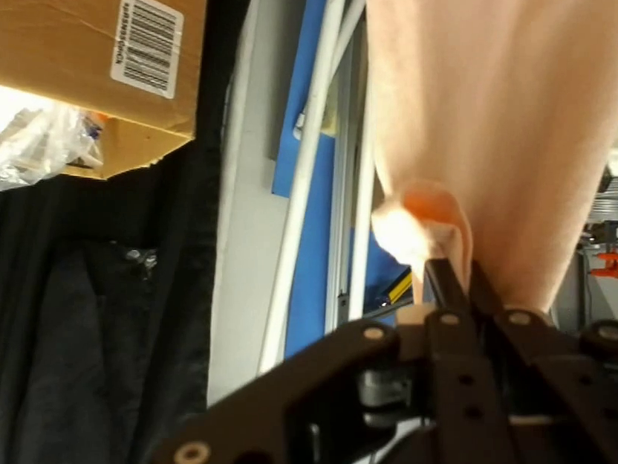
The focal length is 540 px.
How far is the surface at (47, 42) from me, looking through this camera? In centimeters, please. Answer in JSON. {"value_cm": 40.1}
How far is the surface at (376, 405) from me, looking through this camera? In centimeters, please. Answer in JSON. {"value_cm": 12.2}
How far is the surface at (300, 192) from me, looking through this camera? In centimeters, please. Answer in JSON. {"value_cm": 104.9}
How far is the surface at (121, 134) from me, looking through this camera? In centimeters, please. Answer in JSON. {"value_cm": 59.5}
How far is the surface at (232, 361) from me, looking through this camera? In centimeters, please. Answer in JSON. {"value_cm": 127.9}
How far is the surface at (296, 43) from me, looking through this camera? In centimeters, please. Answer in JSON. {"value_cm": 138.0}
